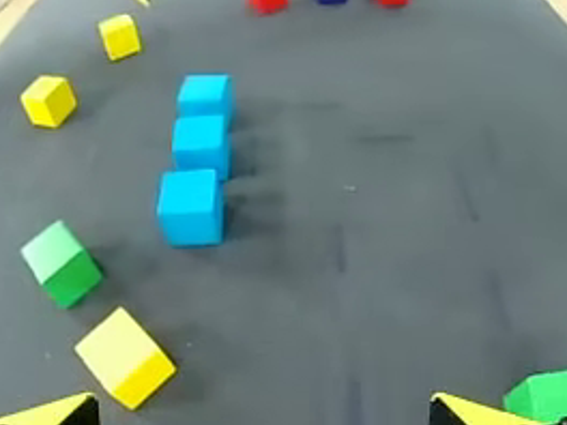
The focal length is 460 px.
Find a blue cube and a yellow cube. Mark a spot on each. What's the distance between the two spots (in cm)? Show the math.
Blue cube: pixel (192, 194), depth ~ 23.6 cm
Yellow cube: pixel (125, 359), depth ~ 18.4 cm
Difference in the image plane ~ 7.9 cm
Depth difference = 23.6 - 18.4 = 5.2 cm
Straight-line distance = sqrt(difference in the image plane**2 + depth difference**2) = sqrt(7.9**2 + 5.2**2) = 9.5 cm
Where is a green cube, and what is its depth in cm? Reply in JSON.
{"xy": [63, 267], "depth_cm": 21.5}
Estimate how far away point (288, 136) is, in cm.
30.1
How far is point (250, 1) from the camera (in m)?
0.419
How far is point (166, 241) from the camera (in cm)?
25.7
